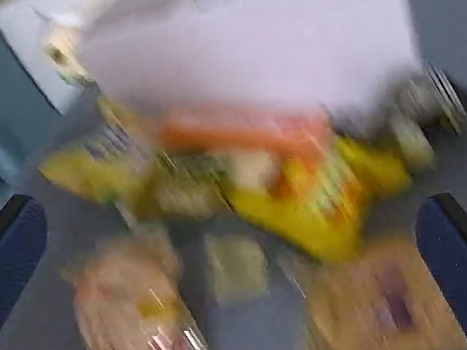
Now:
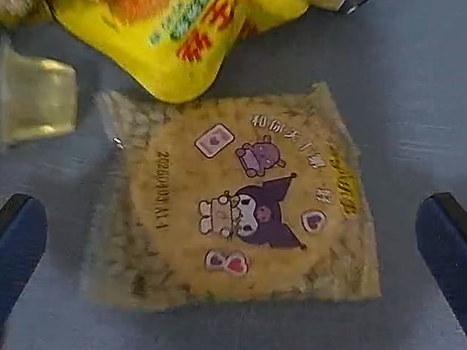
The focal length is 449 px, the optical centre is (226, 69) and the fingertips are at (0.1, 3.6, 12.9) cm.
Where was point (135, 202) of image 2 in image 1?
[318, 326]
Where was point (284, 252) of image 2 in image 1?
[413, 336]
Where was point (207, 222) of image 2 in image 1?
[364, 329]
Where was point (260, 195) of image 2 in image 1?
[395, 306]
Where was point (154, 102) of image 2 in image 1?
[319, 260]
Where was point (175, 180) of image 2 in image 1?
[341, 308]
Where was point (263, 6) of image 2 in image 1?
[379, 180]
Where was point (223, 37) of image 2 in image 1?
[355, 205]
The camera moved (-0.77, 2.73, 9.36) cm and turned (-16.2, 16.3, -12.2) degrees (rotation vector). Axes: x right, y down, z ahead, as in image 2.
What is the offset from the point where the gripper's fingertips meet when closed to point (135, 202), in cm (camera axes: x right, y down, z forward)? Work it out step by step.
Match in image 1: (318, 326)
Lens distortion: too large to triangulate
Depth by eye ≈ 14.9 cm
Right of the camera ≈ -3.2 cm
Down from the camera ≈ 4.6 cm
Offset = (right, down, depth) - fingertips = (-3.2, 4.6, 14.9) - (0.1, 3.6, 12.9) = (-3.3, 1.0, 2.0) cm
If I closed now, would that point be between the fingertips? no
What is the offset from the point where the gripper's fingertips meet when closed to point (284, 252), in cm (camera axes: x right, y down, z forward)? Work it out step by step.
Match in image 1: (413, 336)
Lens distortion: too large to triangulate
Depth by eye ≈ 13.5 cm
Right of the camera ≈ 1.8 cm
Down from the camera ≈ 5.8 cm
Offset = (right, down, depth) - fingertips = (1.8, 5.8, 13.5) - (0.1, 3.6, 12.9) = (1.7, 2.2, 0.6) cm
If I closed now, would that point be between the fingertips? no
